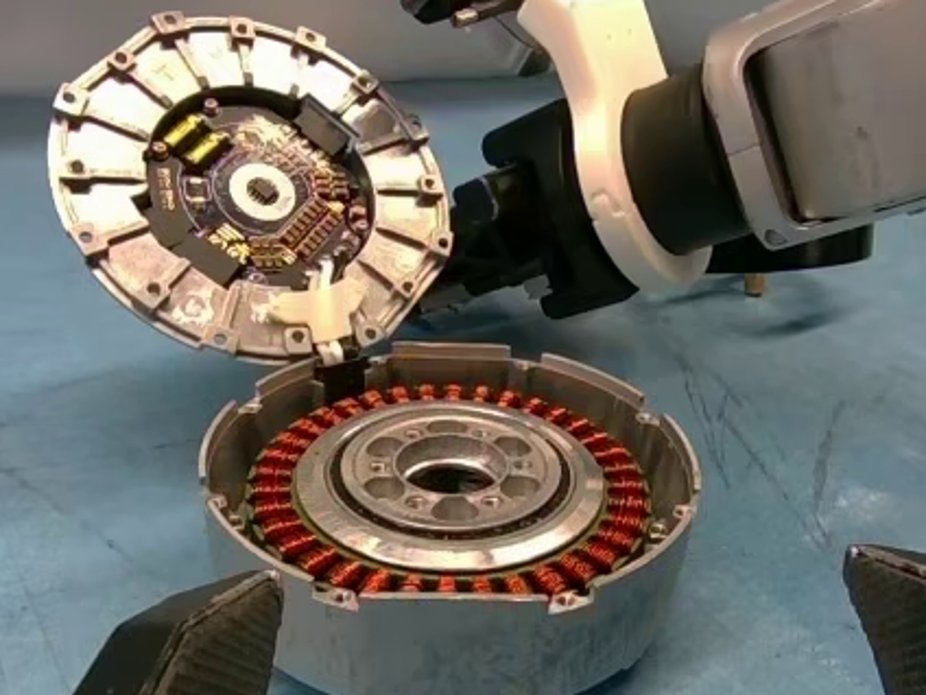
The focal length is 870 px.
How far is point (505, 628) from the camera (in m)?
0.14
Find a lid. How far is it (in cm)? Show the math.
Pixel: (247, 191)
Endpoints: (107, 56), (391, 328)
Apparent size = sqrt((391 - 107)^2 + (328 - 56)^2) = 393 px
Real size ≈ 8.5 cm
Distance = focal length * real size / apparent size = 870 * 8.5 / 393 = 18.8 cm
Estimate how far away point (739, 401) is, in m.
0.27
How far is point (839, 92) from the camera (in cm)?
18.7
